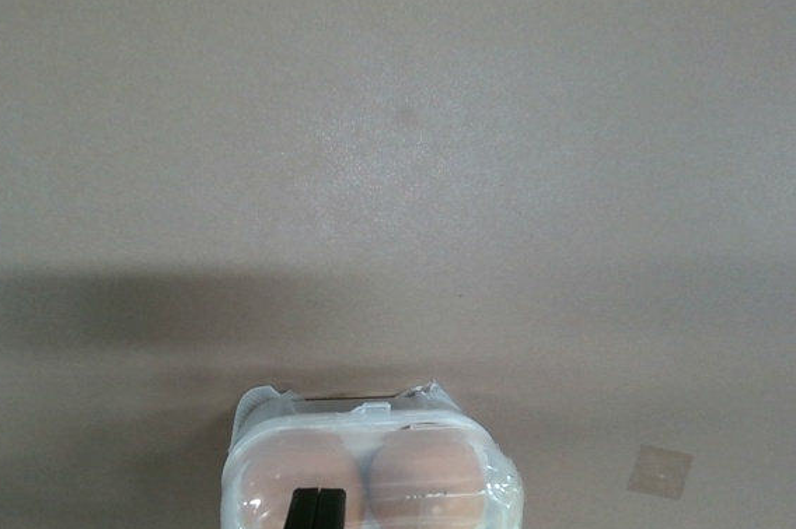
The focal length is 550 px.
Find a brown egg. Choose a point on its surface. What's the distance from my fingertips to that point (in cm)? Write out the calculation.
Where the fingertips would meet: pixel (319, 520), depth ≈ 16.4 cm
Brown egg: pixel (297, 459), depth ≈ 17.9 cm
Forward = object depth - fingertip depth = 17.9 - 16.4 = 1.5 cm
Right of the fingertips ≈ -0.8 cm
Down from the fingertips ≈ -1.5 cm
Straight-line distance = √(forward² + right² + down²) = √(1.5² + (-0.8)² + (-1.5)²) = 2.3 cm
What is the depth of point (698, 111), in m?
0.229
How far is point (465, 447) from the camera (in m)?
0.180
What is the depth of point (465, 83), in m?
0.214
